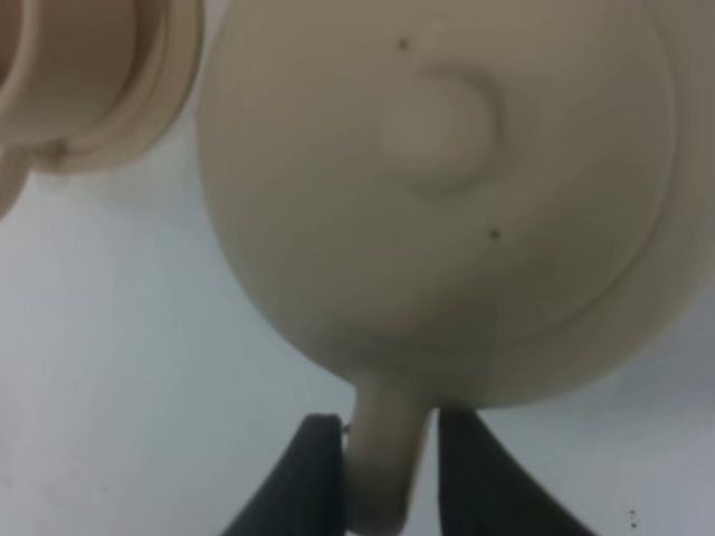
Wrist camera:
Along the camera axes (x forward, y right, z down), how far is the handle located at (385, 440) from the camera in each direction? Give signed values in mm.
[117, 5, 29]

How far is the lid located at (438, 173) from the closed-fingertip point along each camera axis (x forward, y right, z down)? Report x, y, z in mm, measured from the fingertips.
[-2, 10, -48]

